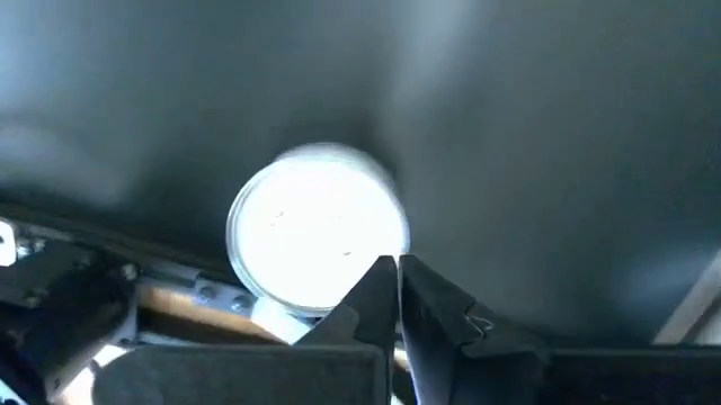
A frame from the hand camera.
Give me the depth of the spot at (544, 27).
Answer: about 17.6 cm
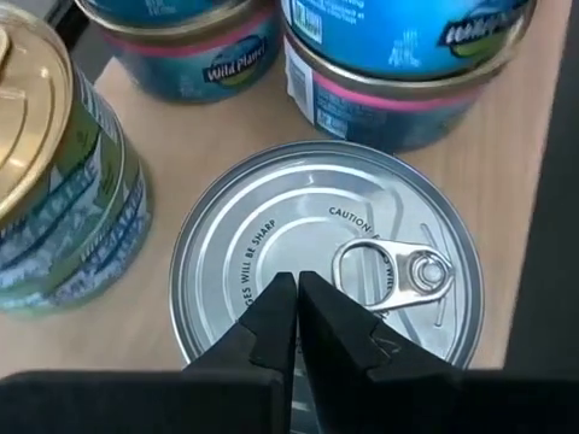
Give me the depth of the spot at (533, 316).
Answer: about 14.1 cm
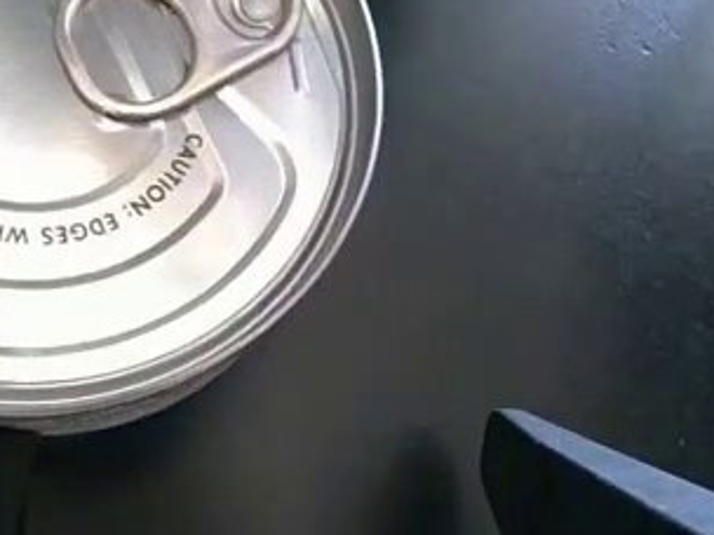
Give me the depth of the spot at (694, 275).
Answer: about 15.7 cm
